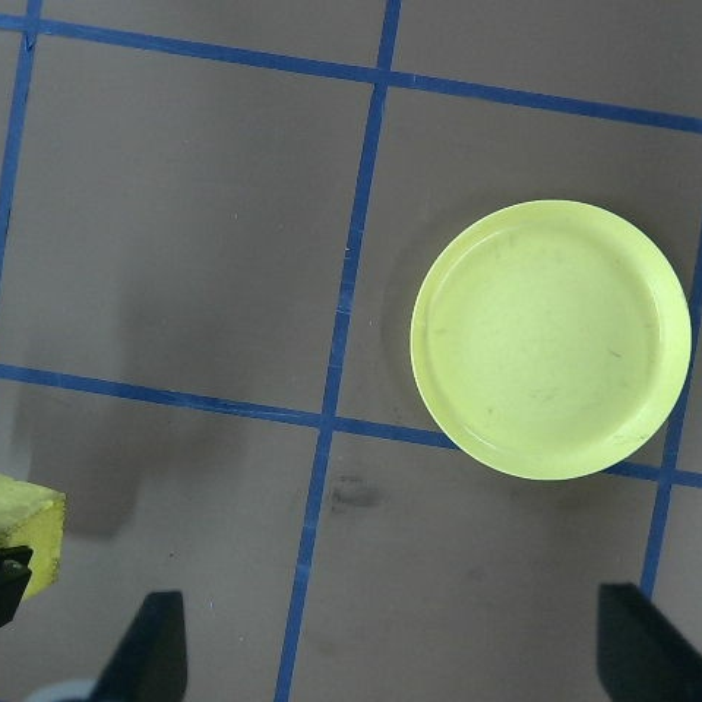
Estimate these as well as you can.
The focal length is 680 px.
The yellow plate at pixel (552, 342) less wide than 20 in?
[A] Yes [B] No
[A] Yes
